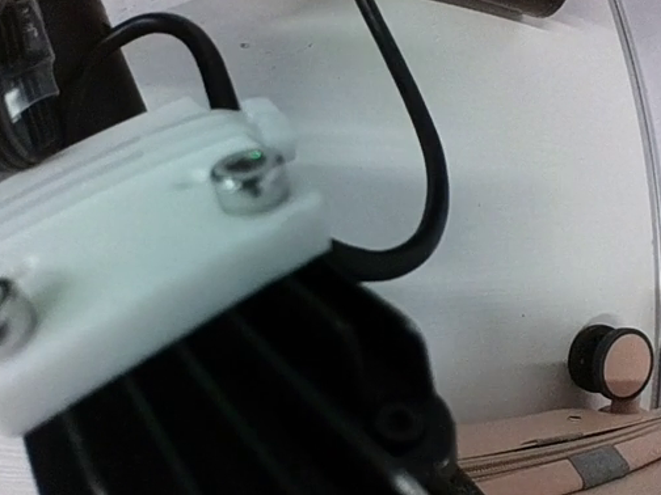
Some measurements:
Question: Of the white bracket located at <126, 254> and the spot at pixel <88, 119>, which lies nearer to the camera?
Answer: Pretty sure it's the white bracket located at <126, 254>.

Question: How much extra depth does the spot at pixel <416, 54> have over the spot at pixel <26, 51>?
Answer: 23.0 centimeters farther.

